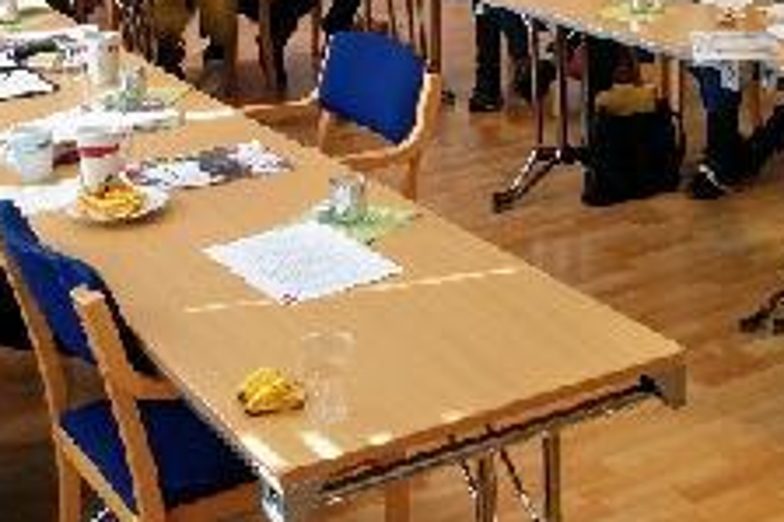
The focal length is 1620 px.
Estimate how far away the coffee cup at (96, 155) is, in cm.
292.6
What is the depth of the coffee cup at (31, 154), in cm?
308.5
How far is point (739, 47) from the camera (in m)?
3.855
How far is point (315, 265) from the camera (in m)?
2.588
